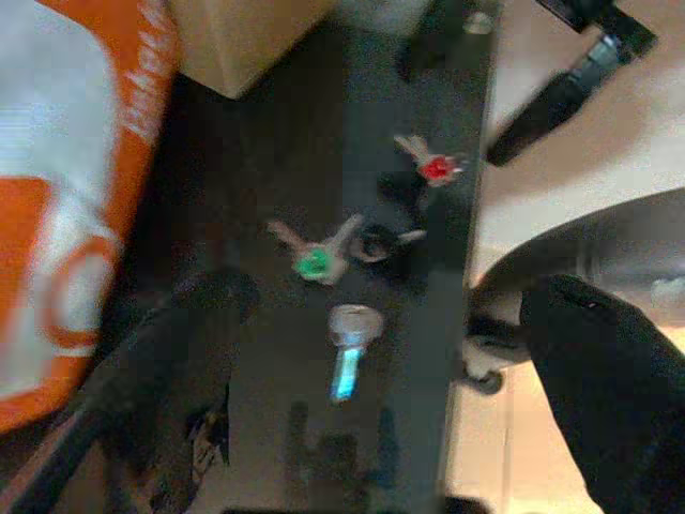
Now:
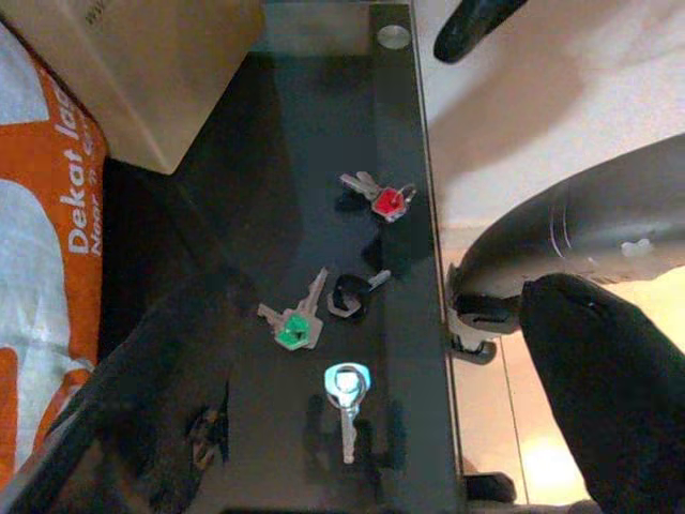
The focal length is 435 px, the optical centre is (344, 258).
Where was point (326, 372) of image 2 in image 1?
[337, 309]
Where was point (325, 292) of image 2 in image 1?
[353, 236]
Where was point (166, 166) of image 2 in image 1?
[229, 88]
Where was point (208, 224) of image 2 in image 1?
[255, 150]
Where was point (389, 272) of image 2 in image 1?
[422, 234]
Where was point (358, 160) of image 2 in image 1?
[415, 124]
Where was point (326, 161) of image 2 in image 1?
[383, 119]
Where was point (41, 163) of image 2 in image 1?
[120, 32]
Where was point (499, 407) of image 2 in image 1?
[496, 445]
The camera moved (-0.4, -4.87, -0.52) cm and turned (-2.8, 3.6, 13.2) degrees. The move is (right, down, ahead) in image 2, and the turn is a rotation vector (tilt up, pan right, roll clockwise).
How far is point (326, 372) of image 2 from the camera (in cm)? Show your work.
In image 1: (337, 309)
Lens distortion: small
With the camera's turn undone = (337, 309) rotated by (2.8, -3.6, -13.2) degrees = (319, 291)
Disparity in y = 291 - 372 = -81 px
Pixels from centre = 291 - 258 = 33 px
Depth = (focal length * move down - pixels from centre * move ahead) / disparity = (435 * (-4.87) - 33 * (-0.52)) / (-81) = (-2118.45 - (-17.16)) / (-81) = -2101.29 / (-81) = 25.9 cm
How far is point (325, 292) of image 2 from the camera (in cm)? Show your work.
In image 1: (353, 236)
Lens distortion: small
With the camera's turn undone = (353, 236) rotated by (2.8, -3.6, -13.2) degrees = (318, 216)
Disparity in y = 216 - 292 = -76 px
Pixels from centre = 216 - 258 = -42 px
Depth = (focal length * move down - pixels from centre * move ahead) / disparity = (435 * (-4.87) - (-42) * (-0.52)) / (-76) = (-2118.45 - 21.84) / (-76) = -2140.29 / (-76) = 28.2 cm
